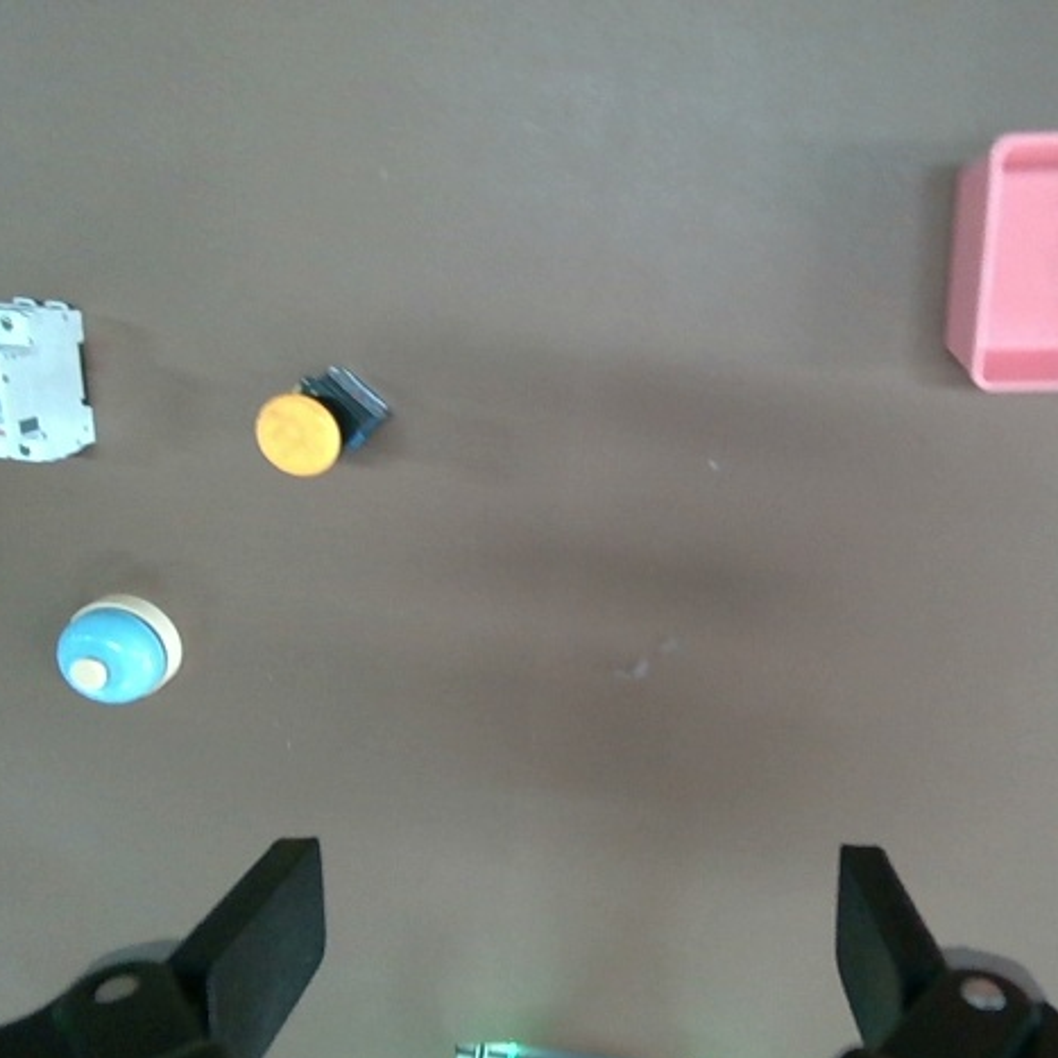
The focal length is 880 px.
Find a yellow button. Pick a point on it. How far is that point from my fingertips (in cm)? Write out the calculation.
Where the fingertips would meet: pixel (589, 866), depth ≈ 16.4 cm
Yellow button: pixel (295, 429), depth ≈ 41.4 cm
Forward = object depth - fingertip depth = 41.4 - 16.4 = 25.0 cm
Right of the fingertips ≈ -15.6 cm
Down from the fingertips ≈ -11.6 cm
Straight-line distance = √(forward² + right² + down²) = √(25.0² + (-15.6)² + (-11.6)²) = 31.7 cm
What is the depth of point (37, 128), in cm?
44.0
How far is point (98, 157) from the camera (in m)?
0.444
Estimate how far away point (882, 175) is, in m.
0.441
